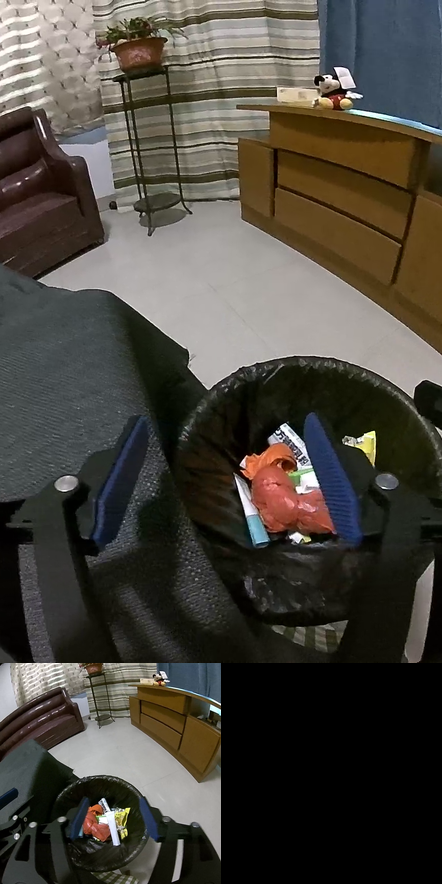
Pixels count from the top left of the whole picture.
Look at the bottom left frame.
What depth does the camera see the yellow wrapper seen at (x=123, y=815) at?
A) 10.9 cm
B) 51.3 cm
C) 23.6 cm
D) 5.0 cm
C) 23.6 cm
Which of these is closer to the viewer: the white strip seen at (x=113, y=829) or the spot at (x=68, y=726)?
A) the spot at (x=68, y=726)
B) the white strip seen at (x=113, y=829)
B) the white strip seen at (x=113, y=829)
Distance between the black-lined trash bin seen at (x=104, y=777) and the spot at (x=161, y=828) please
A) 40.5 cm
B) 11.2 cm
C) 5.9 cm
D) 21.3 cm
D) 21.3 cm
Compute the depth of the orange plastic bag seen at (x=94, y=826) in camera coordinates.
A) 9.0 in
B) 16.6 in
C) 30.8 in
A) 9.0 in
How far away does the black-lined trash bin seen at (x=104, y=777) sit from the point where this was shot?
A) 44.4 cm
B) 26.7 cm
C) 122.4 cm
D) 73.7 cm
B) 26.7 cm
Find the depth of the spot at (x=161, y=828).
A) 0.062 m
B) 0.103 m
A) 0.062 m
